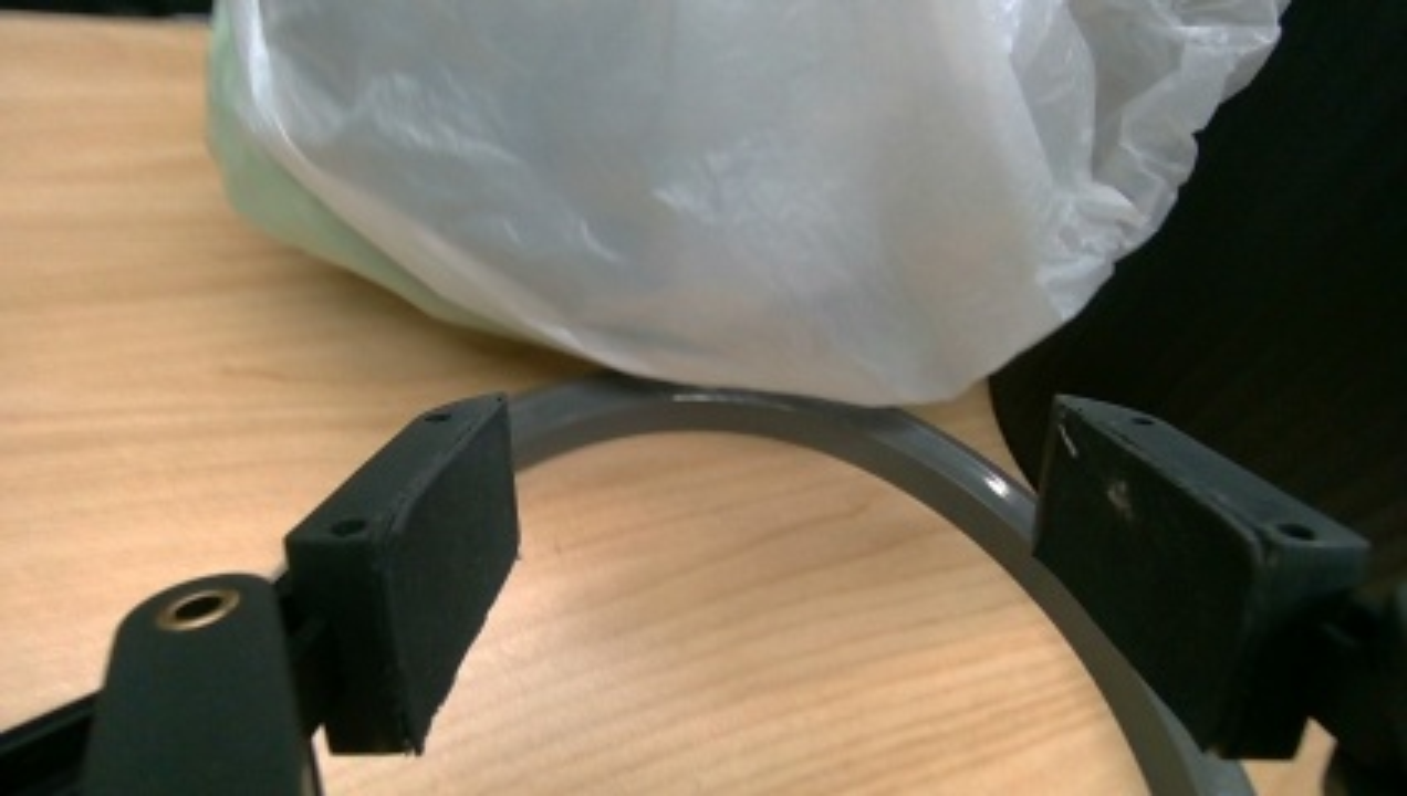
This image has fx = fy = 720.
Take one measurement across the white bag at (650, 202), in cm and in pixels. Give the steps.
True span ~ 25.7 cm
Edges: (233, 202), (1173, 202)
Span in pixels = 1173 - 233 = 940 px
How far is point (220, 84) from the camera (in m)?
0.201
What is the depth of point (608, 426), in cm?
23.8
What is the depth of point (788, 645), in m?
0.206
